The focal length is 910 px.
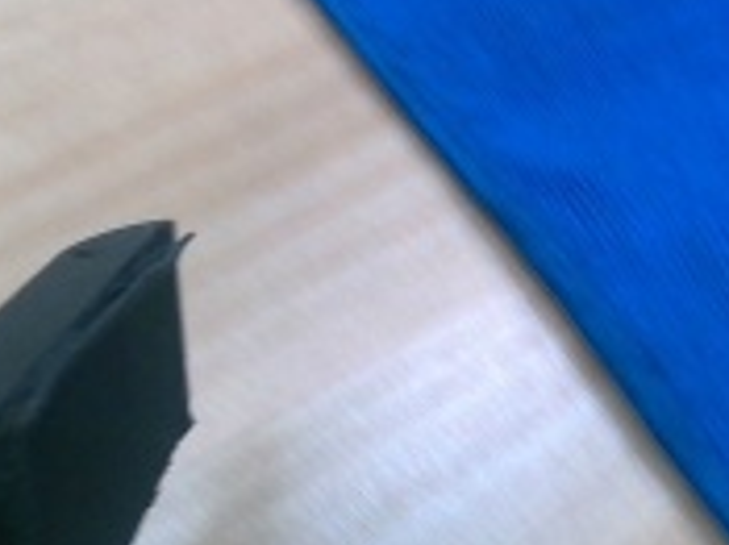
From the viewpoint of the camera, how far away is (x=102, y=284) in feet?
0.264

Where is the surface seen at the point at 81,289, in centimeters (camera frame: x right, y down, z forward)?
(-2.4, 0.1, 8.0)

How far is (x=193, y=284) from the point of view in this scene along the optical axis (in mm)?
141

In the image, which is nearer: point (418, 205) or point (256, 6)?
point (418, 205)

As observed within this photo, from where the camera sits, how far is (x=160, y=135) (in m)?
0.154

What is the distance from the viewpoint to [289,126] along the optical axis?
15.4 centimetres

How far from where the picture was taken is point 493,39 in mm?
160

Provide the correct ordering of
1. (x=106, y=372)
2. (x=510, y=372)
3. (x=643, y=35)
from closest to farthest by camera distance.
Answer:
(x=106, y=372) → (x=510, y=372) → (x=643, y=35)

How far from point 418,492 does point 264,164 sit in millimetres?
59

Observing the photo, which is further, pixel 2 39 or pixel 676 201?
pixel 2 39

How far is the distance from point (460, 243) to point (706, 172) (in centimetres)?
4.3

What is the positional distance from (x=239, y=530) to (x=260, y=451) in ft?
0.036

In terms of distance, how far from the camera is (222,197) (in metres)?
0.148

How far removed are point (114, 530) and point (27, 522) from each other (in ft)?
0.050

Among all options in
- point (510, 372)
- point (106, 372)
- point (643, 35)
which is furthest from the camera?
point (643, 35)

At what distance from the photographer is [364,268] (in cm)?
14.2

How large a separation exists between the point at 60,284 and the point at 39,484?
0.021 metres

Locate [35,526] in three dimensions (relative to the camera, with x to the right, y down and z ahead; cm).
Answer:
(-2.3, 1.8, 6.6)

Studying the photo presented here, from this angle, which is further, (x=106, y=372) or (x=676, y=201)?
(x=676, y=201)

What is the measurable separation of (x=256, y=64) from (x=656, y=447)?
93mm

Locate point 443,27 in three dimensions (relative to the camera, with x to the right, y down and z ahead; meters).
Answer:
(0.015, -0.045, 0.162)

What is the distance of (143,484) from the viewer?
86 millimetres

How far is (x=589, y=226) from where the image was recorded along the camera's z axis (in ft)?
0.468
